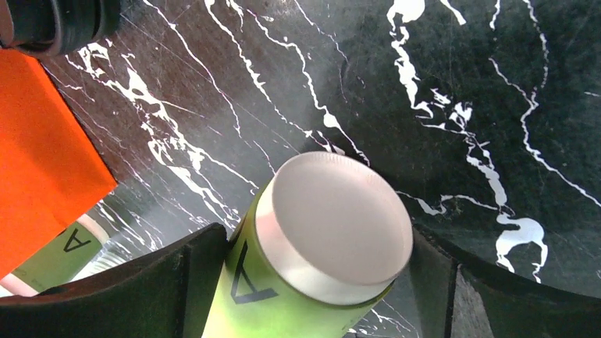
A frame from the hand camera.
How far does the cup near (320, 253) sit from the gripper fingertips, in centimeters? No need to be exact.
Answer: 4 cm
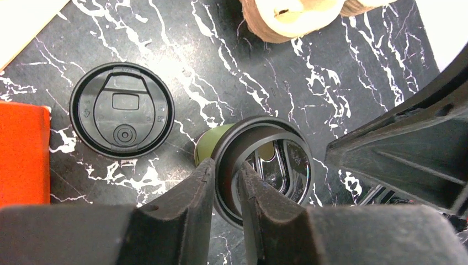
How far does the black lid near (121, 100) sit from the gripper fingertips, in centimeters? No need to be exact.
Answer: 12 cm
